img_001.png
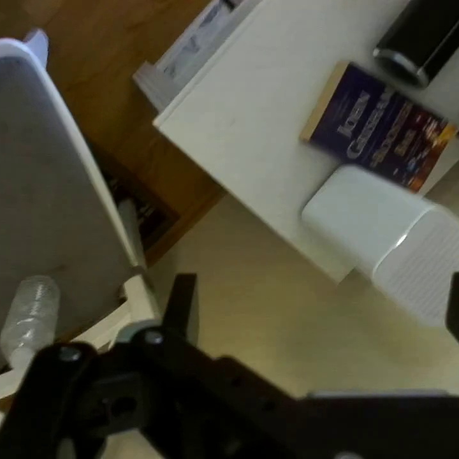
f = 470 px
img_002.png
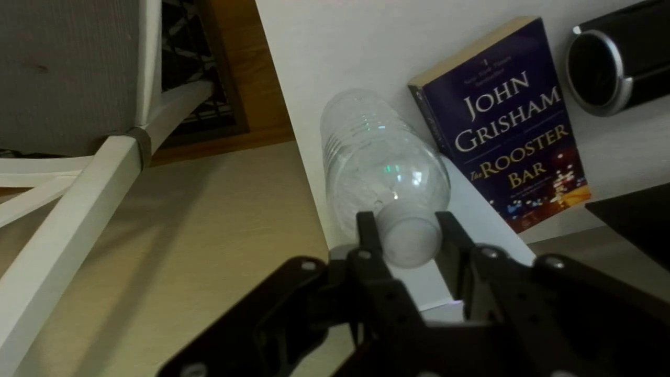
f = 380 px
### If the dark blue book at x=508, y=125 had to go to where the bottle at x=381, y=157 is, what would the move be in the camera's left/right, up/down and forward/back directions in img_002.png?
Left by 5.0 inches, down by 1.6 inches, back by 5.7 inches

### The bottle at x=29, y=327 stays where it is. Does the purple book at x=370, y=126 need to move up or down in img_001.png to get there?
Down

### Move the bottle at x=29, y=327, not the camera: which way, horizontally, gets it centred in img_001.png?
Right

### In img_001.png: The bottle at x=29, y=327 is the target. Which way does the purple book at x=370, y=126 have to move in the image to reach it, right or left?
Left

